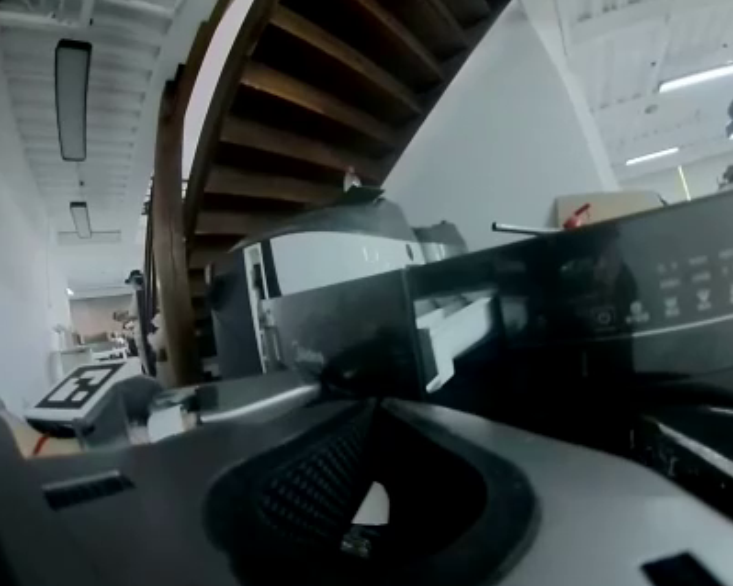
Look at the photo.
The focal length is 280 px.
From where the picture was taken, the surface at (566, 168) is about 128 cm away.
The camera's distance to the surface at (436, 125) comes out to 164 cm.
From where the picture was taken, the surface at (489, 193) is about 156 cm away.
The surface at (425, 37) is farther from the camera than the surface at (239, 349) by 47 cm.
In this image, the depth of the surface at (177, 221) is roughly 133 cm.
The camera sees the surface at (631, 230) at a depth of 16 cm.
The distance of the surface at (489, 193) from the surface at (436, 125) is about 61 cm.
